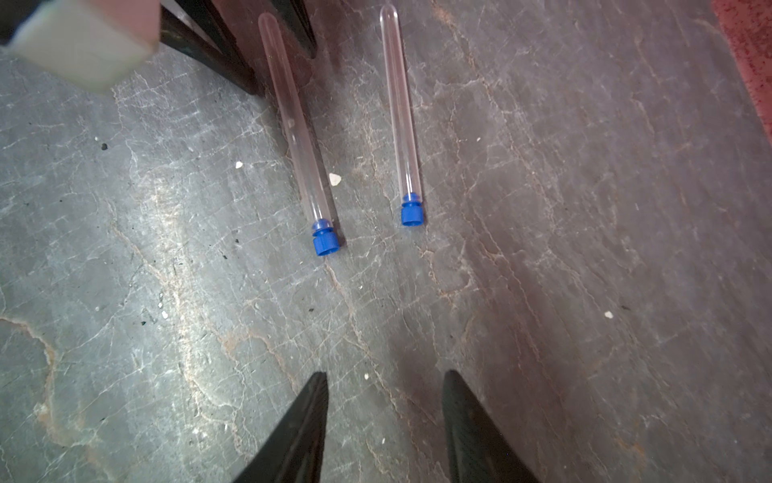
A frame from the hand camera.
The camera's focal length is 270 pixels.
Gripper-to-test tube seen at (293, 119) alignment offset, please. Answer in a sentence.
Move 2.6 inches to the left and 2.8 inches up to align with the test tube seen at (293, 119).
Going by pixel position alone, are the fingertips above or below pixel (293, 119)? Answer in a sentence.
In the image, the fingertips are below pixel (293, 119).
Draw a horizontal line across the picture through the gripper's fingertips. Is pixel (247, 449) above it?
Nope.
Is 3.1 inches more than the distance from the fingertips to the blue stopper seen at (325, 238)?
Nope.
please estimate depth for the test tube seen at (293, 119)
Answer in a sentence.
The depth is 7.6 inches.
